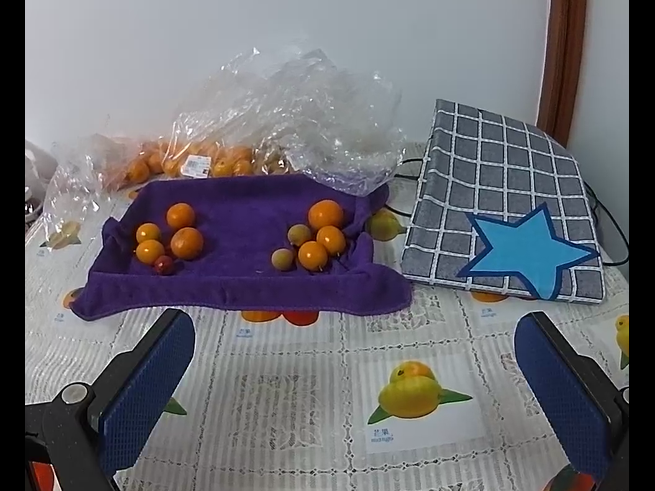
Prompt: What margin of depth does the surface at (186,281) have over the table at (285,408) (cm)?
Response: 7.6

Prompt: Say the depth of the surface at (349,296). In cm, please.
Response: 37.8

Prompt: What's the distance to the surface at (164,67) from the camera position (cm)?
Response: 60.9

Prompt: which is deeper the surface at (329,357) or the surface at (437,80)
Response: surface at (437,80)

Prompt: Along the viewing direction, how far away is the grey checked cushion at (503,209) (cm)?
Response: 45.4

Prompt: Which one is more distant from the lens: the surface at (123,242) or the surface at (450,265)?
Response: surface at (123,242)

